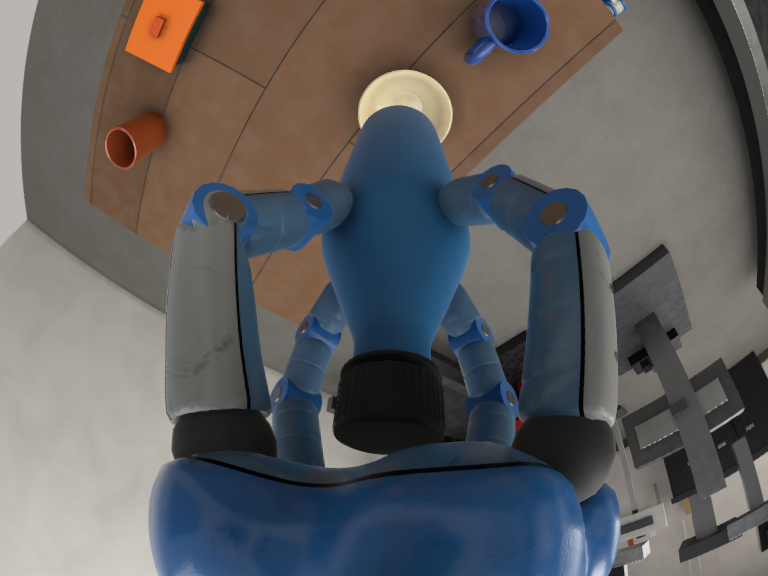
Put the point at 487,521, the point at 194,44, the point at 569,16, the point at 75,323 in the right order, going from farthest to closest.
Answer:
the point at 75,323 > the point at 194,44 > the point at 569,16 > the point at 487,521

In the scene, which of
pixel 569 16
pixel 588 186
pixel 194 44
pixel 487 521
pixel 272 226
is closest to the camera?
pixel 487 521

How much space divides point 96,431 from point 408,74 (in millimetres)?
2204

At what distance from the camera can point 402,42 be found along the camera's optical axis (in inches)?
12.31

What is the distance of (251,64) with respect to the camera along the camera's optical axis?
12.96 inches

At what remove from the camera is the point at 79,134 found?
1.013 m

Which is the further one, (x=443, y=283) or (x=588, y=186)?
(x=588, y=186)

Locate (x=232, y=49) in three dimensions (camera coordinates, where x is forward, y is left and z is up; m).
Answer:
(0.311, 0.200, 0.315)

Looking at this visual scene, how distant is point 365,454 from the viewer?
2.366 metres

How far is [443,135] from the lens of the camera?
35.0 centimetres

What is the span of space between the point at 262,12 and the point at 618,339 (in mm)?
2418

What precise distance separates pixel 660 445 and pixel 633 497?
1.787 meters

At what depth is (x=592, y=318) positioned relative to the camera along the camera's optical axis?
4.8 cm

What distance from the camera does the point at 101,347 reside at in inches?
58.75

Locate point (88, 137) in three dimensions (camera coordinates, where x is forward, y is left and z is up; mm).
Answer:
(1036, 1529, 779)

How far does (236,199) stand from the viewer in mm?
69

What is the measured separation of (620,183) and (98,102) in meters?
1.777

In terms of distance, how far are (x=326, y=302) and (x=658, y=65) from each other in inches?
62.17

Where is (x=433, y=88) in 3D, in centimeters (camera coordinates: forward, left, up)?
(33.0, -5.9, 23.7)

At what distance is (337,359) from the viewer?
7.059 ft

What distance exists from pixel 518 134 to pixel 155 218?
1207mm

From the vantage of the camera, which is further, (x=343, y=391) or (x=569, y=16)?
(x=569, y=16)

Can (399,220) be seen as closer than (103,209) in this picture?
Yes
